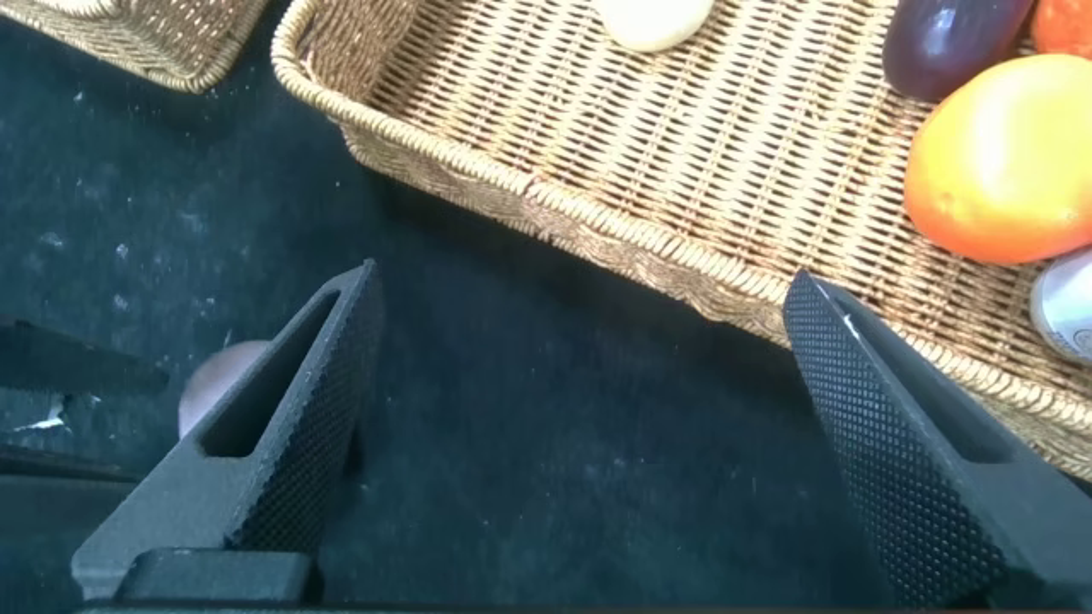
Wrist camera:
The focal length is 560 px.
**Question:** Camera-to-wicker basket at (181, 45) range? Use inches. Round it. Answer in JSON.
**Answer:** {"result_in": 12}

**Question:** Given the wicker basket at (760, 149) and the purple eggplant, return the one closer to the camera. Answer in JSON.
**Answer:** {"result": "purple eggplant"}

